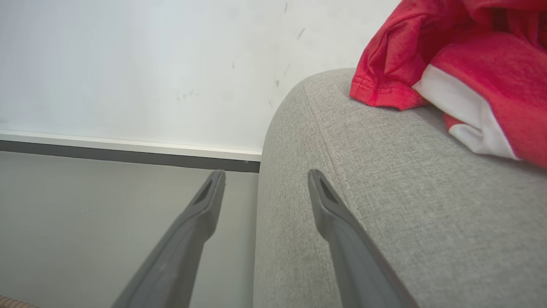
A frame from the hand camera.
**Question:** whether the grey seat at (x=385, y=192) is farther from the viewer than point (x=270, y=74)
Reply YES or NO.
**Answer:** NO

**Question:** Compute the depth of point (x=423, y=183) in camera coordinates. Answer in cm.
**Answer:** 10.4 cm

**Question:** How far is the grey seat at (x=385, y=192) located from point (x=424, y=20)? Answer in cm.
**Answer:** 12.3 cm

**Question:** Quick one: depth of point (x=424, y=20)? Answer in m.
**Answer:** 0.132 m

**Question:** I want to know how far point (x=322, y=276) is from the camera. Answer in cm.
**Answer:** 10.2 cm

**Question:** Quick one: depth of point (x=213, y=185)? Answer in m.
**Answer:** 0.098 m

